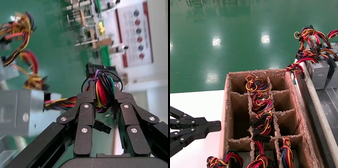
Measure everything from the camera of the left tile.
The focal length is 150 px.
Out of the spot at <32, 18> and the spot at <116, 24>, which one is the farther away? The spot at <116, 24>.
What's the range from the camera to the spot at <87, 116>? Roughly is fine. Approximately 0.1m.
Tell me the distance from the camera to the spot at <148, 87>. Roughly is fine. Approximately 7.2m.
